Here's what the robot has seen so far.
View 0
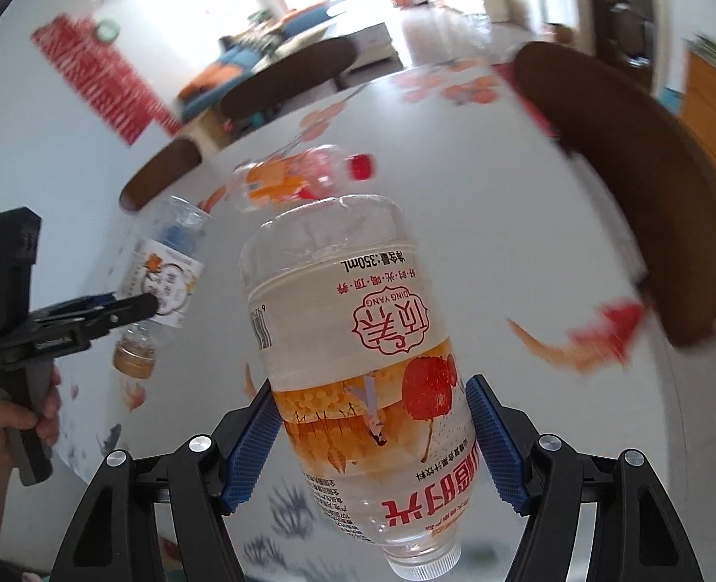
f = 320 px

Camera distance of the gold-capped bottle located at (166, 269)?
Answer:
20.6 cm
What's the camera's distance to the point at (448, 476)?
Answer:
8.1 cm
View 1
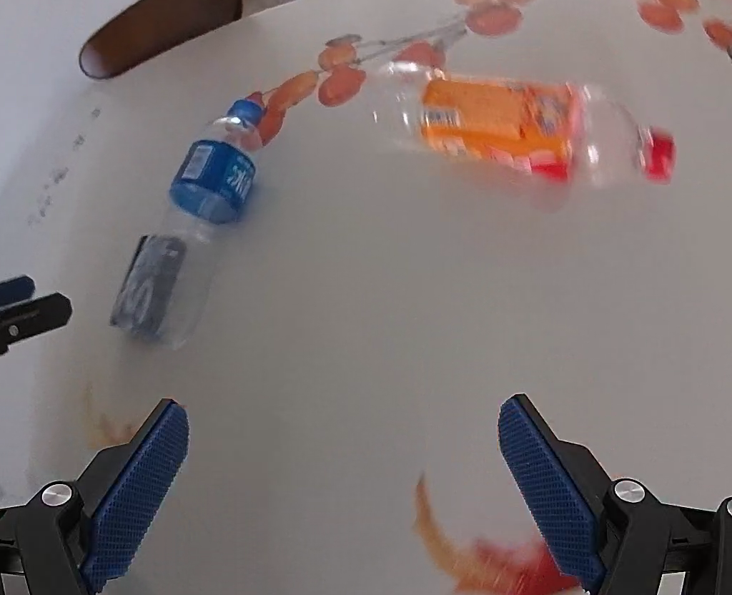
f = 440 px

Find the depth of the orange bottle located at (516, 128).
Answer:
23.2 cm
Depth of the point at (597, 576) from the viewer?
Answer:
6.0 cm
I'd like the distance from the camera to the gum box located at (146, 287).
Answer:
34.6 cm
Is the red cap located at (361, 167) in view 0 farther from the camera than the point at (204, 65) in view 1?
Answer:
nope
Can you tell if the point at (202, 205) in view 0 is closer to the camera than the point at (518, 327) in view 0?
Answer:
nope
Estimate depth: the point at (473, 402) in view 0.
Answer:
10.2 cm
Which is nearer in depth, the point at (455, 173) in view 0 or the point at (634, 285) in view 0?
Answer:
the point at (634, 285) in view 0
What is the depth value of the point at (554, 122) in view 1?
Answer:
21.8 cm
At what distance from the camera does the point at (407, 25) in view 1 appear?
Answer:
38.7 cm
